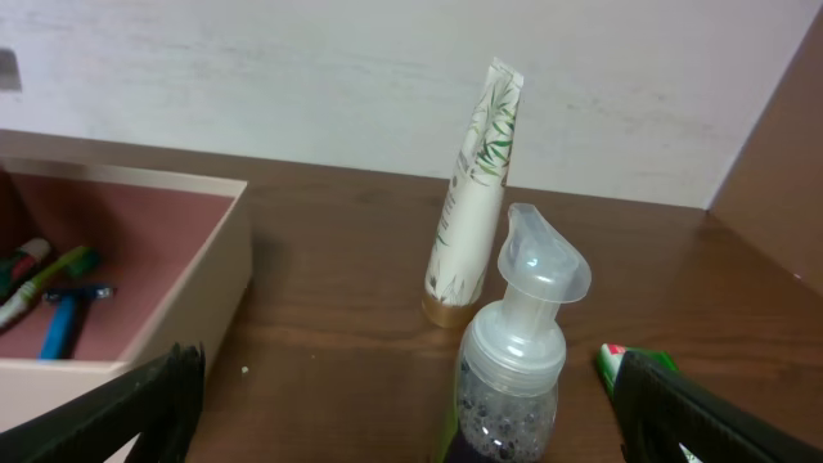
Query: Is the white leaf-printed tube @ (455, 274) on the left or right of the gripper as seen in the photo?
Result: Easy: right.
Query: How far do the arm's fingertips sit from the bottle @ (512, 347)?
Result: I estimate 0.08 m.
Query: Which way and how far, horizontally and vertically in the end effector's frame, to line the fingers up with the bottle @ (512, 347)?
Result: The alignment correction needed for the bottle @ (512, 347) in the tool frame is 0.04 m to the right and 0.04 m down.
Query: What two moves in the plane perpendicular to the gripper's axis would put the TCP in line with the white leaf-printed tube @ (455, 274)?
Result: Move the gripper 0.04 m to the right and 0.10 m down.
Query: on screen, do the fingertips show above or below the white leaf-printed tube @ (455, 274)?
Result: The fingertips appear below the white leaf-printed tube @ (455, 274) in the photo.
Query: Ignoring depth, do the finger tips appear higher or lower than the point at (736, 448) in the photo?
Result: The finger tips are higher in the photo.
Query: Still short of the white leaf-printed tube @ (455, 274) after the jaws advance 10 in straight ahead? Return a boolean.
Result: false
